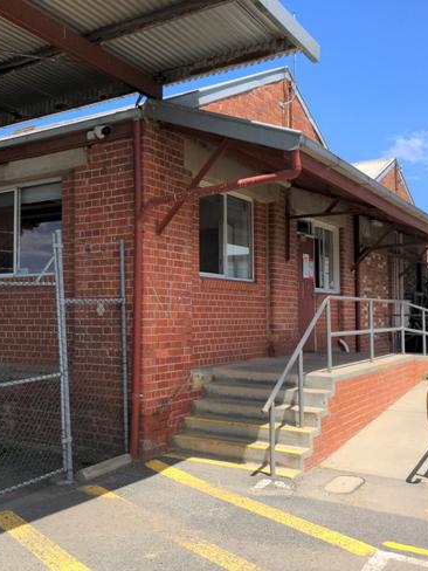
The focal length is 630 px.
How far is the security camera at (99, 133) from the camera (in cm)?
719.5
